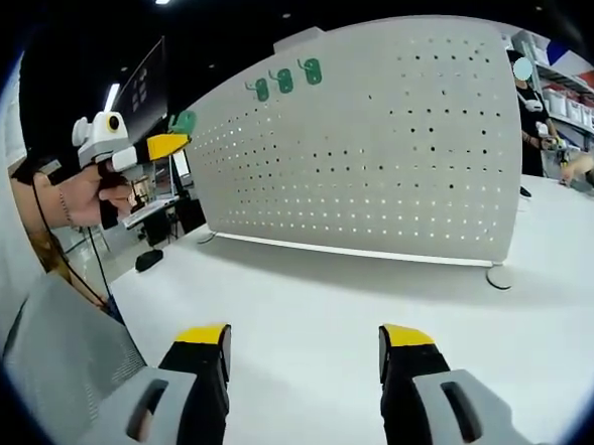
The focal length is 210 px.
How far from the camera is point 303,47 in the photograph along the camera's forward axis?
0.25 metres

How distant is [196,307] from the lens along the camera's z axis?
0.31 metres

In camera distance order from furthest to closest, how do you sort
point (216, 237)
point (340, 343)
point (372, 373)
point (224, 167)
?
point (216, 237) > point (224, 167) > point (340, 343) > point (372, 373)

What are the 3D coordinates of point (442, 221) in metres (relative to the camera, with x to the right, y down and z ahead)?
(0.213, -0.002, 0.262)

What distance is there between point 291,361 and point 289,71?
40.7 centimetres

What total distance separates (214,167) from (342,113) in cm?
33.5

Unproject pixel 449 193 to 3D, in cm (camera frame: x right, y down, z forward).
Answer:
(21.2, -4.2, 24.1)

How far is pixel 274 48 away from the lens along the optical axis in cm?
233.8

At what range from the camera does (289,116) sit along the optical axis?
322mm

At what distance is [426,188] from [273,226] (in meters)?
0.31

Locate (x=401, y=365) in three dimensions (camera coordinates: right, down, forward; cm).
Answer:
(3.8, 5.3, 5.8)

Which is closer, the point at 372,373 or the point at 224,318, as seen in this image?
the point at 372,373

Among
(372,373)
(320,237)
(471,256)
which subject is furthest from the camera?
(320,237)

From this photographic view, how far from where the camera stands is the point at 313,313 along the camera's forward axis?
0.864 feet

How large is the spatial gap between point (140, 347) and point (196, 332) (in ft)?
0.92

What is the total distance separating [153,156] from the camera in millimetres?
192

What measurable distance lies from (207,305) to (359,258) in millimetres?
272

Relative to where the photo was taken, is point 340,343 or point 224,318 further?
point 224,318

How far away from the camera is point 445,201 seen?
0.25 meters

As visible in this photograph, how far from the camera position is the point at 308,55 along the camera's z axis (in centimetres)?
25.6

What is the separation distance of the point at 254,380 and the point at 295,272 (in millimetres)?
203

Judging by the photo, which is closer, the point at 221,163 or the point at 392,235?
the point at 392,235

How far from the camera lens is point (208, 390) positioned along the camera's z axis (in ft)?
0.17
